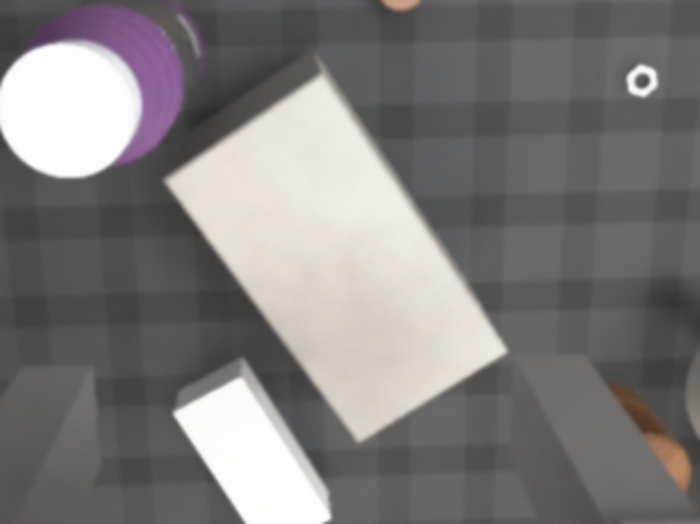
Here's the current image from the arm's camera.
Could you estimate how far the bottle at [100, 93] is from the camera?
about 19.5 centimetres
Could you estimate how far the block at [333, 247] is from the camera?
about 26.7 centimetres
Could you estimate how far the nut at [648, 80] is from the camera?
about 32.8 centimetres
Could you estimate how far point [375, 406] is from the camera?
about 28.6 centimetres
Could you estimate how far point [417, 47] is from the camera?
about 31.9 centimetres
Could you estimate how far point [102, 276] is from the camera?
about 33.9 centimetres
